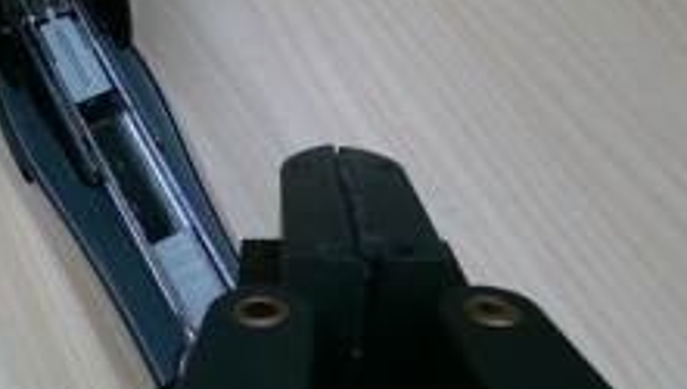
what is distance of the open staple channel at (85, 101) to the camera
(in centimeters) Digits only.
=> 18.9
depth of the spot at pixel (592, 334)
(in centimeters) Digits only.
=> 24.6
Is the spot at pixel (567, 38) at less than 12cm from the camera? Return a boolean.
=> false
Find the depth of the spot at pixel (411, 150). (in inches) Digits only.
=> 10.1
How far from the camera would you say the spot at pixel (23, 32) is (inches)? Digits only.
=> 7.4
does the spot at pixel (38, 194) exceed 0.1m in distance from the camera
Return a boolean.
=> true
